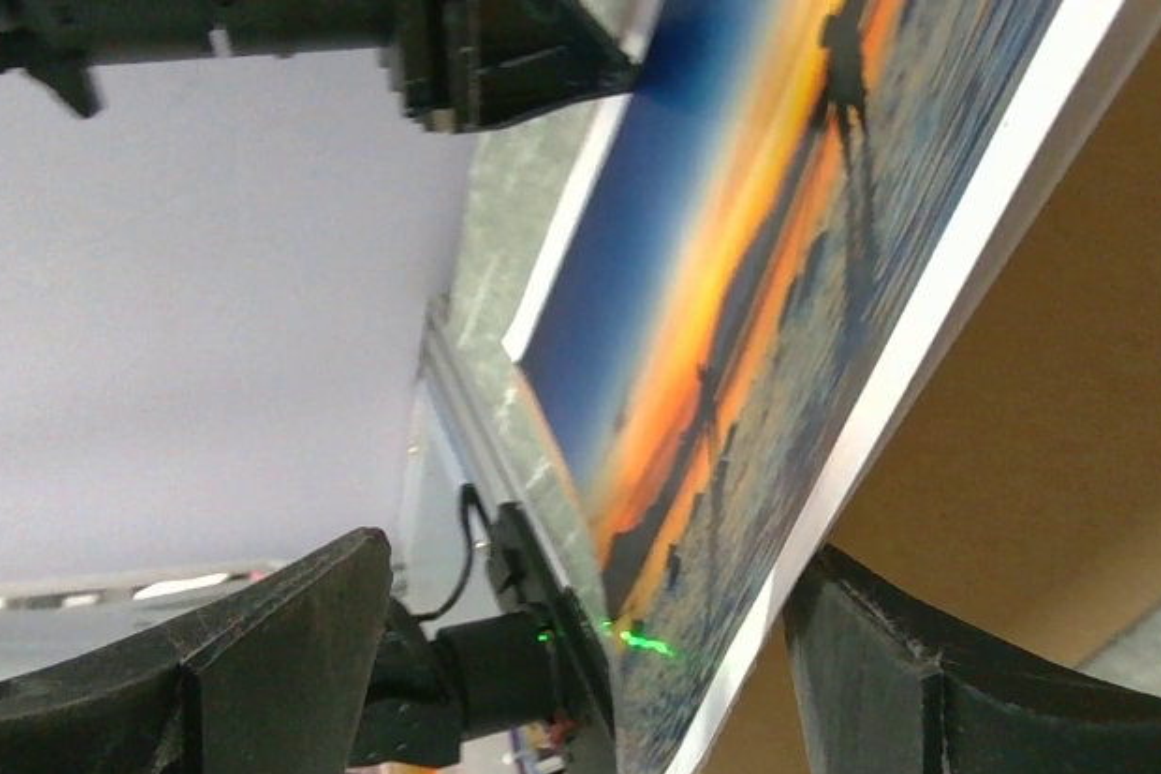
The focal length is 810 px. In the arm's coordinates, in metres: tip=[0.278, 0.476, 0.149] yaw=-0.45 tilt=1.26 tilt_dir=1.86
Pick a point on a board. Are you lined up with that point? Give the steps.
Board: pixel (1156, 375)
Going straight down, the gripper lands at: (1027, 504)
Gap right in the picture ≈ 0.029 m
Gap up in the picture ≈ 0.032 m
Picture right, in the arm's axes = (cos(yaw), sin(yaw)) = (cos(-0.45), sin(-0.45)) = (0.900, -0.435)
Picture up, in the arm's axes = (-sin(yaw), cos(yaw)) = (0.435, 0.900)
Move = gap right × picture right + gap up × picture up = 0.029 × (0.900, -0.435) + 0.032 × (0.435, 0.900) = (0.040, 0.016) m
Target = tip + move = (0.278, 0.476) + (0.040, 0.016) = (0.318, 0.492) m
Length of the move = √(0.040² + 0.016²) = 0.043 m
Lined up (within 0.02 m)? 0.043 ≥ 0.02, so no
